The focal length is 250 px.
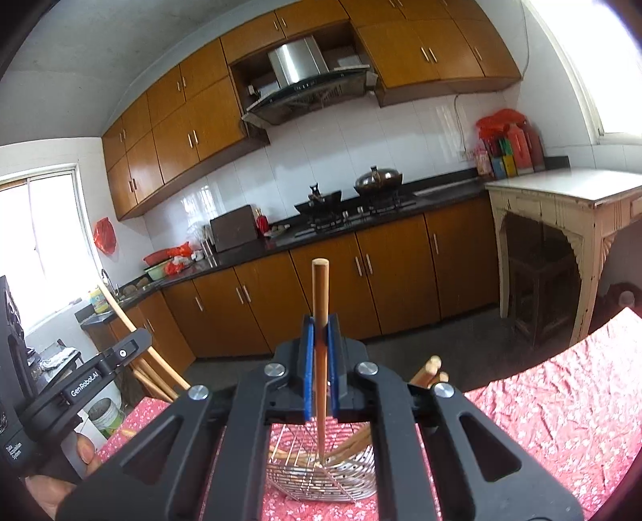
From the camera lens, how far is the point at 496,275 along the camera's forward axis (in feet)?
3.883

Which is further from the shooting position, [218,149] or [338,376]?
[218,149]

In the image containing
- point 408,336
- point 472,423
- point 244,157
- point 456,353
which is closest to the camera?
point 472,423

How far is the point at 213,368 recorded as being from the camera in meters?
1.630

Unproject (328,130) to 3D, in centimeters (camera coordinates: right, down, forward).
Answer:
(6.3, -95.4, 161.7)

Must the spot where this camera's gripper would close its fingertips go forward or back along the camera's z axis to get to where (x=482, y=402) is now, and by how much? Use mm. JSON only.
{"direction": "forward", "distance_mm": 128}

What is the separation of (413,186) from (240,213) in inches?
52.40

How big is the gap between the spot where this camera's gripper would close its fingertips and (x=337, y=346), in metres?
0.037

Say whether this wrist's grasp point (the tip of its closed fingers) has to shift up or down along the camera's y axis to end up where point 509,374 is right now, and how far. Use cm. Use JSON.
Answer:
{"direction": "down", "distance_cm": 47.4}

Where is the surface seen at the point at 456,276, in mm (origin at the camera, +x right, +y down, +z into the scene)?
(767, 85, 1234)

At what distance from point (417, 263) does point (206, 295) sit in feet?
4.350

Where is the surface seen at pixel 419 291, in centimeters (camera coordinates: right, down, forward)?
(55.6, 16.6, 129.7)

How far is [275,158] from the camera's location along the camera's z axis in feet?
5.719

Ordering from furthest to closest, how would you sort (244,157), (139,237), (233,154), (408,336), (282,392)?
1. (139,237)
2. (244,157)
3. (233,154)
4. (408,336)
5. (282,392)

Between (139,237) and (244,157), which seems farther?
(139,237)

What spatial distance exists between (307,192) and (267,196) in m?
0.319

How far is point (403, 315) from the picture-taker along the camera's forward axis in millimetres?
1361

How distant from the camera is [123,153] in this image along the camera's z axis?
1535 mm

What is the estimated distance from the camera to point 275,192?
5.971 ft

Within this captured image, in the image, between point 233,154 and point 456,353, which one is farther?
point 233,154

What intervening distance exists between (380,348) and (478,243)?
2.728 ft

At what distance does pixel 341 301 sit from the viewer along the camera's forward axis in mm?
1386

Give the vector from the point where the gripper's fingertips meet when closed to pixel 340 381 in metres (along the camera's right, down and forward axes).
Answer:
(0.006, 0.004, -0.054)

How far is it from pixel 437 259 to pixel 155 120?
2259mm

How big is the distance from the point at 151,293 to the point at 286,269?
1102 millimetres

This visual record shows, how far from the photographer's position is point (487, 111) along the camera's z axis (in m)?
1.325

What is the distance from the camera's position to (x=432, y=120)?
1456mm
